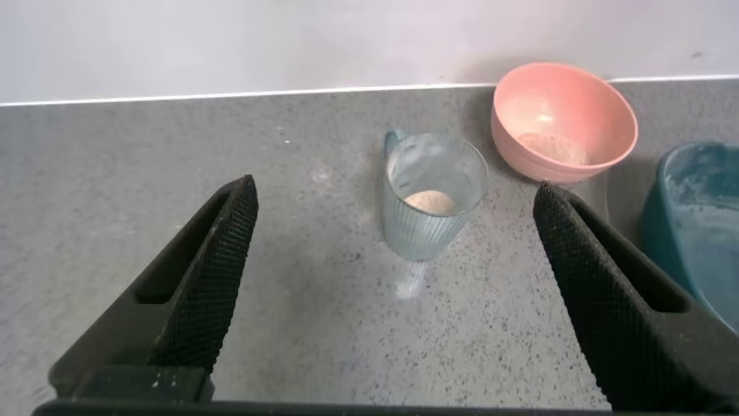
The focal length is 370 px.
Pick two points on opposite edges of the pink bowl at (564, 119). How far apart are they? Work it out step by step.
Actual size ≈ 14.5 cm
Edge pixels: (491, 123), (637, 123)
Apparent size = 637 - 491 = 146 px
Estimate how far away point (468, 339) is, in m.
0.338
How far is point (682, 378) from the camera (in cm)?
6.3
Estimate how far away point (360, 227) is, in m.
0.394
